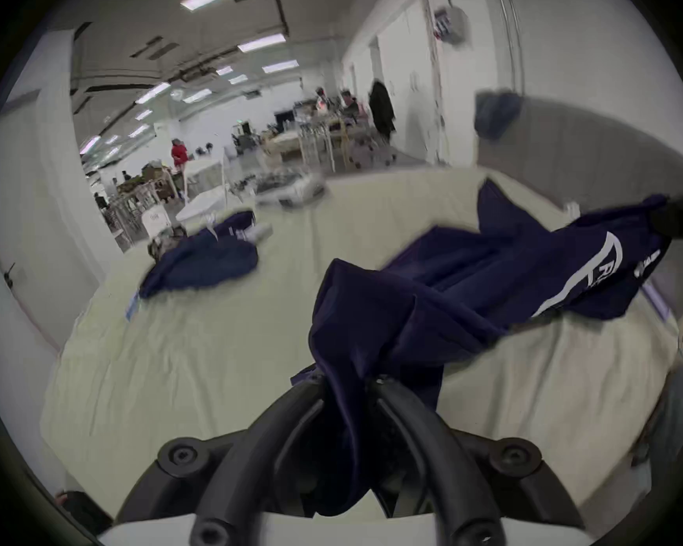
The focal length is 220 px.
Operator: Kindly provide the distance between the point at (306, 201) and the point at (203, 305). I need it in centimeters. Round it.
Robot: 48 centimetres or so.
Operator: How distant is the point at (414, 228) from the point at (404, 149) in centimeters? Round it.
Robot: I'd say 349 centimetres.
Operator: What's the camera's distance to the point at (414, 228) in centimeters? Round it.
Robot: Looks like 51 centimetres.
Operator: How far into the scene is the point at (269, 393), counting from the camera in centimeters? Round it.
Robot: 26 centimetres or so.
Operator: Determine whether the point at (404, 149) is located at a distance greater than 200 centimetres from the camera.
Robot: yes
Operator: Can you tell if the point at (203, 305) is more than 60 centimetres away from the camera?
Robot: no
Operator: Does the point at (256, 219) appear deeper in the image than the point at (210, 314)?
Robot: yes
